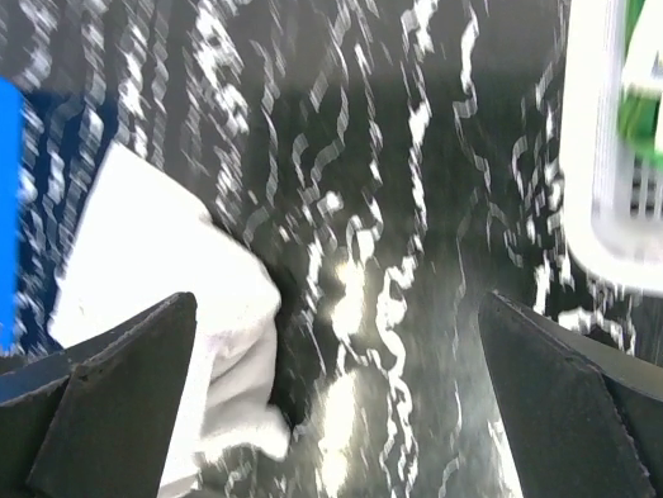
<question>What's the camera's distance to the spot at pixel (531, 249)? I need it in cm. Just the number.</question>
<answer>37.1</answer>
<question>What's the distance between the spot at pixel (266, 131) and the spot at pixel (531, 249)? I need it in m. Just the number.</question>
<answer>0.256</answer>
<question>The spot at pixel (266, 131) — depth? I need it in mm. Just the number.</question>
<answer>464</answer>
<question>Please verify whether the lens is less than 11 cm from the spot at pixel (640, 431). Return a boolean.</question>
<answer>True</answer>
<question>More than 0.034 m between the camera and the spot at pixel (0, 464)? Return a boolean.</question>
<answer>True</answer>
